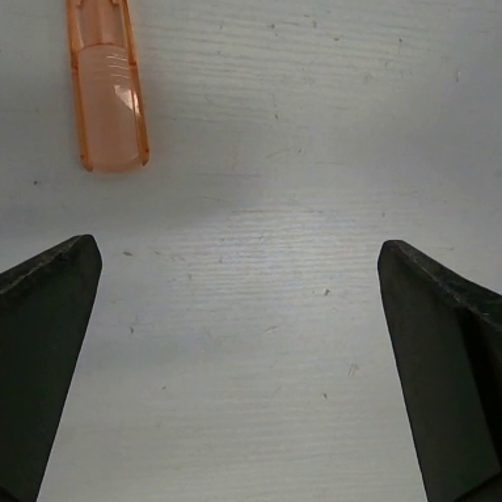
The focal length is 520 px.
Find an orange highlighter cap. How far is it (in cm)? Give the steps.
Location: (102, 59)
Edges: (71, 62), (134, 54)
Span in pixels = sqrt((134 - 71)^2 + (62 - 54)^2) = 64 px
Real span ≈ 2.3 cm
Distance from the camera = focal length * real span / span in pixels = 520 * 2.3 / 64 = 18.7 cm
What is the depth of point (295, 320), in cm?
24.5
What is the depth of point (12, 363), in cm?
9.9
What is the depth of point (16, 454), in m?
0.101
